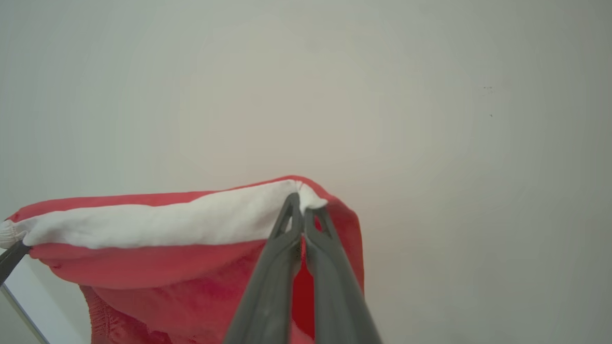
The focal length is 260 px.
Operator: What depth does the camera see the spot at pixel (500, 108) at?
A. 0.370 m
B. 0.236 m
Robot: B
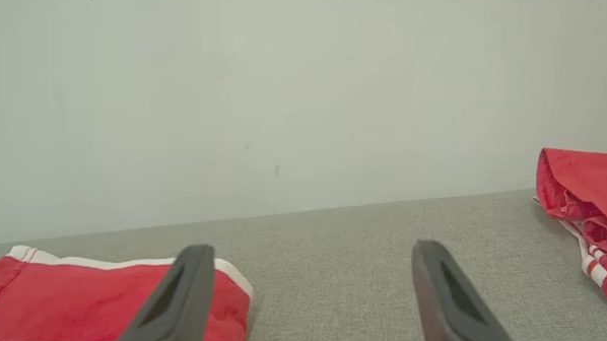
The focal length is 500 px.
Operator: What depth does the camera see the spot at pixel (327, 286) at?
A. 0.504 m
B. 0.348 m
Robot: B
